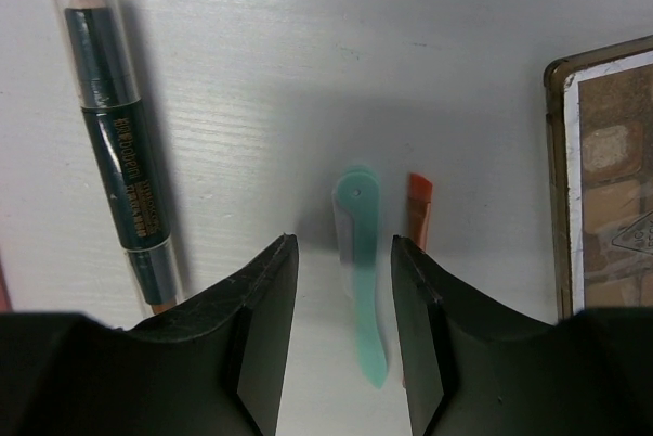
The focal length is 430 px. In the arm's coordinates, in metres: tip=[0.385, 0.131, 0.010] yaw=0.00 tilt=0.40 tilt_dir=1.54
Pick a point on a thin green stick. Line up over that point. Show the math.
Thin green stick: pixel (362, 284)
Where the gripper would land: (343, 230)
Offset right in the picture ≈ 0.008 m
Offset up in the picture ≈ -0.026 m
Picture right, in the arm's axes = (cos(yaw), sin(yaw)) = (cos(0.00), sin(0.00)) = (1.000, 0.000)
Picture up, in the arm's axes = (-sin(yaw), cos(yaw)) = (0.000, 1.000)
Move = offset right * picture right + offset up * picture up = 0.008 * (1.000, 0.000) + (-0.026) * (0.000, 1.000) = (0.008, -0.026) m
Goal = tip + move = (0.385, 0.131) + (0.008, -0.026) = (0.393, 0.105) m
Length of the move = sqrt(0.008^2 + (-0.026)^2) = 0.027 m
Lined up before moving (within 0.02 m)? 0.027 >= 0.02, so no
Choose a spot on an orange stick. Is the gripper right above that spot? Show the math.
Orange stick: pixel (418, 209)
Where the gripper would land: (343, 230)
Offset right in the picture ≈ 0.027 m
Offset up in the picture ≈ 0.008 m
Picture right, in the arm's axes = (cos(yaw), sin(yaw)) = (cos(0.00), sin(0.00)) = (1.000, 0.000)
Picture up, in the arm's axes = (-sin(yaw), cos(yaw)) = (0.000, 1.000)
Move = offset right * picture right + offset up * picture up = 0.027 * (1.000, 0.000) + 0.008 * (0.000, 1.000) = (0.027, 0.008) m
Goal = tip + move = (0.385, 0.131) + (0.027, 0.008) = (0.412, 0.139) m
Length of the move = sqrt(0.027^2 + 0.008^2) = 0.028 m
Lined up (within 0.02 m)? 0.028 >= 0.02, so no
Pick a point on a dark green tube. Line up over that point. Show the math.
Dark green tube: pixel (114, 142)
Where the gripper would land: (343, 230)
Offset right in the picture ≈ -0.068 m
Offset up in the picture ≈ 0.040 m
Picture right, in the arm's axes = (cos(yaw), sin(yaw)) = (cos(0.00), sin(0.00)) = (1.000, 0.000)
Picture up, in the arm's axes = (-sin(yaw), cos(yaw)) = (0.000, 1.000)
Move = offset right * picture right + offset up * picture up = -0.068 * (1.000, 0.000) + 0.040 * (0.000, 1.000) = (-0.068, 0.040) m
Goal = tip + move = (0.385, 0.131) + (-0.068, 0.040) = (0.317, 0.171) m
Length of the move = sqrt((-0.068)^2 + 0.040^2) = 0.079 m
Lined up before moving (within 0.02 m)? 0.079 >= 0.02, so no
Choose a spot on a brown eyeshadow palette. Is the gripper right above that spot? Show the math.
Brown eyeshadow palette: pixel (629, 163)
Where the gripper would land: (343, 230)
Offset right in the picture ≈ 0.094 m
Offset up in the picture ≈ 0.028 m
Picture right, in the arm's axes = (cos(yaw), sin(yaw)) = (cos(0.00), sin(0.00)) = (1.000, 0.000)
Picture up, in the arm's axes = (-sin(yaw), cos(yaw)) = (0.000, 1.000)
Move = offset right * picture right + offset up * picture up = 0.094 * (1.000, 0.000) + 0.028 * (0.000, 1.000) = (0.094, 0.028) m
Goal = tip + move = (0.385, 0.131) + (0.094, 0.028) = (0.479, 0.159) m
Length of the move = sqrt(0.094^2 + 0.028^2) = 0.098 m
Lined up (within 0.02 m)? 0.098 >= 0.02, so no
